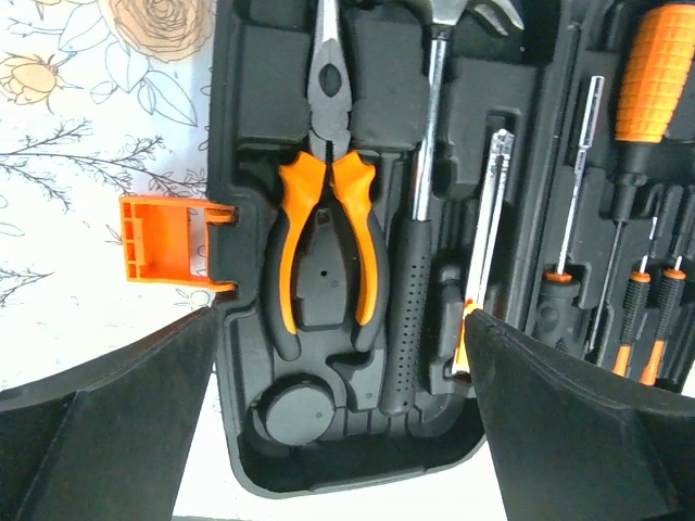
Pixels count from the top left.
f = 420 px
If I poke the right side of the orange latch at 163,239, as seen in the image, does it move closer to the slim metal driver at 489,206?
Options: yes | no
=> no
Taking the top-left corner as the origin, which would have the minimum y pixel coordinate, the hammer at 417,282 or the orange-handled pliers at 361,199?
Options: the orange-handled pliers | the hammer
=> the orange-handled pliers
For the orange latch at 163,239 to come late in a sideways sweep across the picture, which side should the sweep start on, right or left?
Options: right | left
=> right
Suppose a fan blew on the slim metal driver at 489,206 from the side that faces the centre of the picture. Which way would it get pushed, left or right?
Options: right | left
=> right
